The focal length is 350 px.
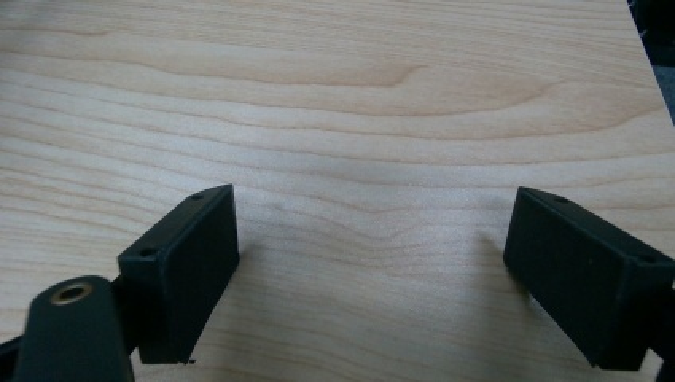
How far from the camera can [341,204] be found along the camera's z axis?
115 mm

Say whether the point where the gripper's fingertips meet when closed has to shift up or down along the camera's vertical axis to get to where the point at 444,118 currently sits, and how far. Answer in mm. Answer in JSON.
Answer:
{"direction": "up", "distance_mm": 33}

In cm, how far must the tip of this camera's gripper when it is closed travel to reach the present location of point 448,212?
2.8

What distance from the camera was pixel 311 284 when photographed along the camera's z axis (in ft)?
0.34

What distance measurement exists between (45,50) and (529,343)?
0.21m

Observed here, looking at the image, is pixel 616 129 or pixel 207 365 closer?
pixel 207 365

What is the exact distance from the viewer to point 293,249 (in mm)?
108

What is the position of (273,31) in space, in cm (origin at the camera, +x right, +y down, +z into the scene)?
(-2.8, -7.0, 15.1)

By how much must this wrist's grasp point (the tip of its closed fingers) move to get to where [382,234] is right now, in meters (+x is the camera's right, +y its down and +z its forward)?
(0.006, 0.007, -0.002)

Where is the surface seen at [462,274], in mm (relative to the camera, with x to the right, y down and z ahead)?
(38, 25, 105)

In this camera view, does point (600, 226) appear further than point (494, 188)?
No

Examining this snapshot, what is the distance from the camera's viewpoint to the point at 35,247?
10.9 cm

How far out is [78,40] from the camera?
150 millimetres

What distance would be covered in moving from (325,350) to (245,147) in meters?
0.07

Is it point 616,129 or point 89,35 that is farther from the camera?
point 89,35

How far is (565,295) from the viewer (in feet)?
0.24

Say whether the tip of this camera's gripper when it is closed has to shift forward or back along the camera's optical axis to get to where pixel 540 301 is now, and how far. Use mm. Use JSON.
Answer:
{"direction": "back", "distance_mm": 32}

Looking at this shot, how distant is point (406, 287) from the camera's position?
0.10 m

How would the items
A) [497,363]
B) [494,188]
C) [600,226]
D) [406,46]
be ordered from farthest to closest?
[406,46]
[494,188]
[497,363]
[600,226]

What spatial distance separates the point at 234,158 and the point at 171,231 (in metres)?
0.06

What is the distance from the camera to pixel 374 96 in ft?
0.44

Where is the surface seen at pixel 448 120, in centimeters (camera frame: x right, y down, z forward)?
(4.1, -2.6, 12.9)

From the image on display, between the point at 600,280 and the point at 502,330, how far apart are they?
0.04 metres

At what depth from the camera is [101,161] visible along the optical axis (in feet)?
0.40

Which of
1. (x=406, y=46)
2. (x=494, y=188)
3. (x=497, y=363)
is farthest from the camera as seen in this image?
(x=406, y=46)

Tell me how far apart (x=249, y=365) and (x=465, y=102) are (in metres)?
0.12

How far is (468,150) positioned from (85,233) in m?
0.13
